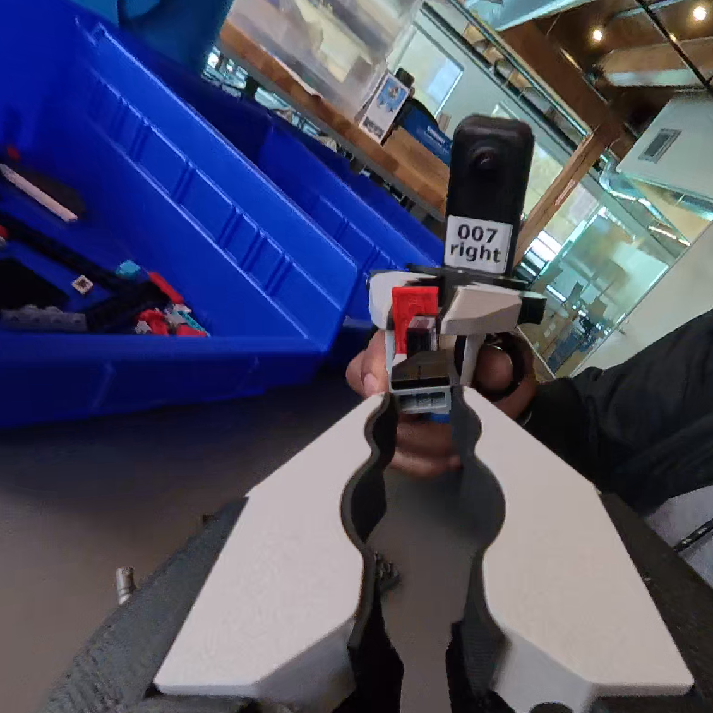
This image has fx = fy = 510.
What's the camera's distance to pixel (9, 685)? A rough figure will do.
~14 centimetres.
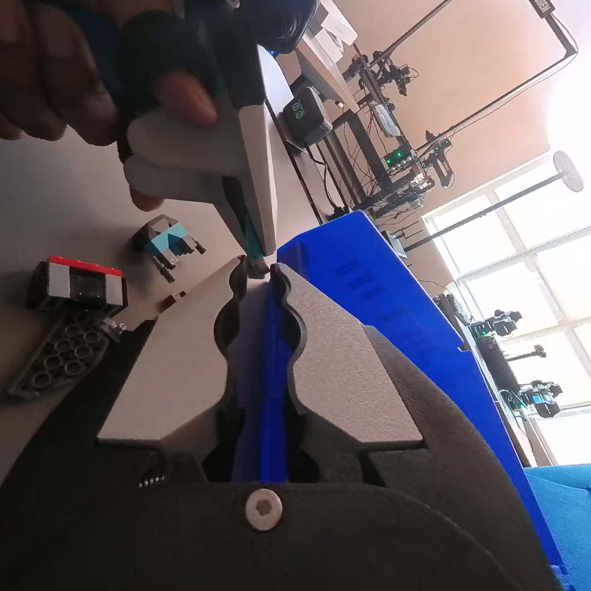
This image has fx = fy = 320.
What's the camera's distance to pixel (362, 200)? A rough figure will do.
~310 centimetres.
